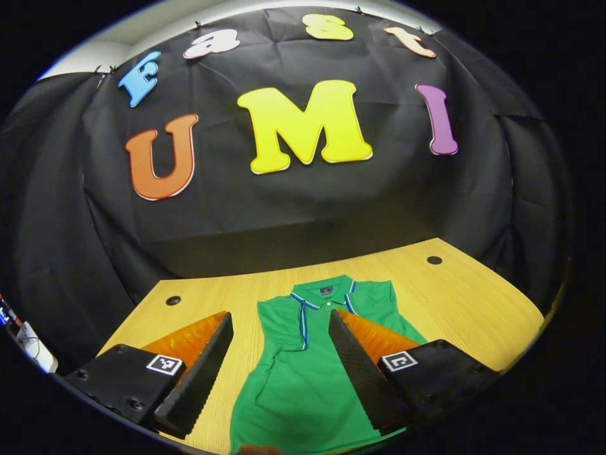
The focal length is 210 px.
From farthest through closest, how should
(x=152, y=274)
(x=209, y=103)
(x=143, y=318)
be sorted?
(x=152, y=274), (x=209, y=103), (x=143, y=318)

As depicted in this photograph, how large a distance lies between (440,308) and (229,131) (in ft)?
2.41

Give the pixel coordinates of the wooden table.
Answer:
[467, 304]

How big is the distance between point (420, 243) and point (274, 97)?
0.70m

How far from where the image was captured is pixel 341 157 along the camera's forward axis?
49.4 centimetres

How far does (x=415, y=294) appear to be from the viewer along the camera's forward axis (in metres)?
0.40

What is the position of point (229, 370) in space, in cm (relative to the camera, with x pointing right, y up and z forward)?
(-12.4, -29.4, 25.8)

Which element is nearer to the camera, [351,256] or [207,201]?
[207,201]

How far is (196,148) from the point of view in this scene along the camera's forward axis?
0.48 metres

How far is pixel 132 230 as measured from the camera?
50.9 centimetres

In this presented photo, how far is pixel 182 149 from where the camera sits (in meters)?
0.48

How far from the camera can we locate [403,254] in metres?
0.58

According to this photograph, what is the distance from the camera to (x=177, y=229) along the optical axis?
1.716 ft

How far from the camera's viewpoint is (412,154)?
502 mm

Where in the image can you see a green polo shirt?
(309,385)

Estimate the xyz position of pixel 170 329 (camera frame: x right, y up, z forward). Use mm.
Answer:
(-311, -280, 348)

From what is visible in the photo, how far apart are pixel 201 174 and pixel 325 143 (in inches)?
14.04

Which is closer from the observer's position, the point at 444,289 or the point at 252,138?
the point at 444,289

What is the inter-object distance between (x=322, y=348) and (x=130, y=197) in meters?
0.74
